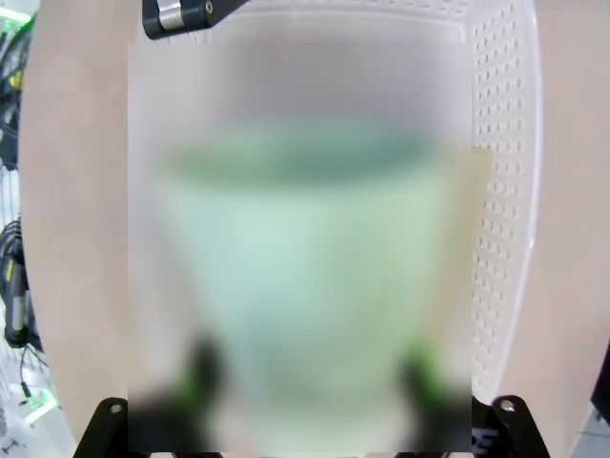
From the camera's viewpoint, the closer of the spot at (x=478, y=252) and the spot at (x=80, y=269) is the spot at (x=478, y=252).
From the viewpoint of this photo, the spot at (x=309, y=108) is 22.8 cm away.
Along the camera's viewing axis, the spot at (x=91, y=176) is 25.2 cm out.
Seen from the camera, the spot at (x=322, y=108) lies at a depth of 22.7 cm.
The camera is separated from the spot at (x=56, y=72) by 23.9 cm.
From the look of it, the spot at (x=285, y=100) is 22.9 cm from the camera.
